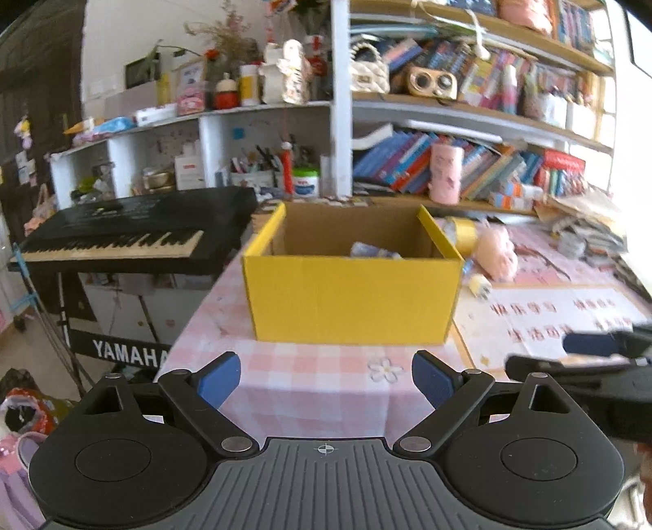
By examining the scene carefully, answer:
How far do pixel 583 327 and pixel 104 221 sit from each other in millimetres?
1171

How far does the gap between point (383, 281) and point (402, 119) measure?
0.776 meters

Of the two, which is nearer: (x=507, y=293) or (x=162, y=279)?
(x=507, y=293)

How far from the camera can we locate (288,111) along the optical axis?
0.930 metres

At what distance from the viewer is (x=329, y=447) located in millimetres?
59

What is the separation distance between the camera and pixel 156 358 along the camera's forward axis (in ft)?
2.851

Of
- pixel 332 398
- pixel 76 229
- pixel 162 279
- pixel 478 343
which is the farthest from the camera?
pixel 162 279

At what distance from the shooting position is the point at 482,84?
0.658m

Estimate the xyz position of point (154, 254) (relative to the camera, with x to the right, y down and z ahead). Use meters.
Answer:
(-0.369, -0.057, 0.573)

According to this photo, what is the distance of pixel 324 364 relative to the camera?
332 mm

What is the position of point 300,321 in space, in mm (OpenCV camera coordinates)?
(-32, 46, 345)

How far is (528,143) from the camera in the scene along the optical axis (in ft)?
2.750

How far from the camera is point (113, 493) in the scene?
3.6 cm

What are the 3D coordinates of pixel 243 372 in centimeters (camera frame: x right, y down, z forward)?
(-9.5, 10.2, 32.1)

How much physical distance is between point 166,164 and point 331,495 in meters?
1.266

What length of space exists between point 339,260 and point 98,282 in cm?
126.3

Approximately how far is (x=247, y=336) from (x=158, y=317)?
3.079 ft

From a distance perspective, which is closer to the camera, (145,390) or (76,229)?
(145,390)

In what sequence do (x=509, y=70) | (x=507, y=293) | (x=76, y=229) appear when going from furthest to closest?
(x=76, y=229) → (x=509, y=70) → (x=507, y=293)

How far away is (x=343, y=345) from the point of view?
14.15 inches

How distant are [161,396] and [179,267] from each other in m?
0.555

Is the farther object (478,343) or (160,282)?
(160,282)

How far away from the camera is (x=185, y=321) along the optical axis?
1.111 meters
